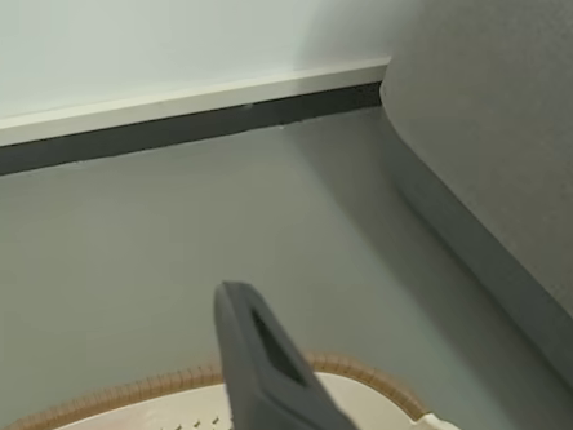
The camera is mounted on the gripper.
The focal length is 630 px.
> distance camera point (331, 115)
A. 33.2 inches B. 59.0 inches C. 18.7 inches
A
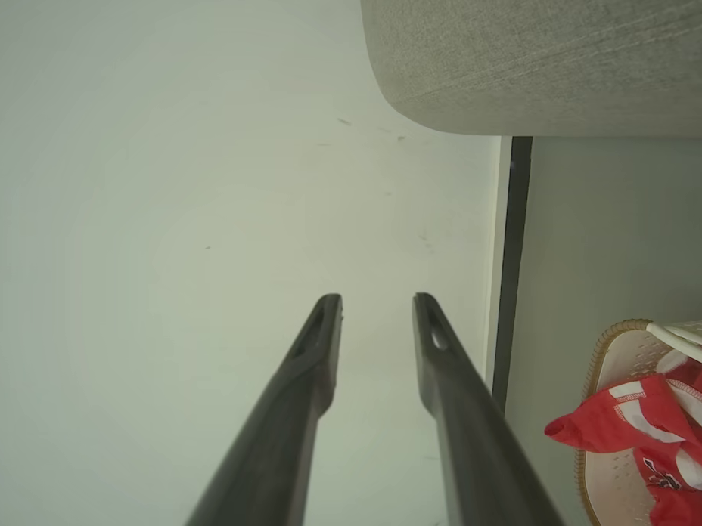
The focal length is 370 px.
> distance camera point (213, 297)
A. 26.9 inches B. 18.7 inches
A
